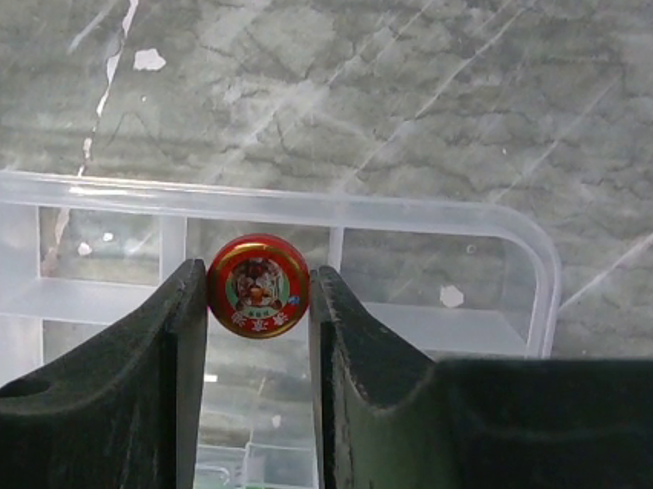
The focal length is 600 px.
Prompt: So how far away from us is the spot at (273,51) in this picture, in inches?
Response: Around 6.5 inches.

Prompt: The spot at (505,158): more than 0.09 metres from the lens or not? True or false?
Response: True.

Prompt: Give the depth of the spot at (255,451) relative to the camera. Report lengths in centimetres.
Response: Around 19.7 centimetres.

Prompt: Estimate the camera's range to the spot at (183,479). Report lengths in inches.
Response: Around 4.1 inches.

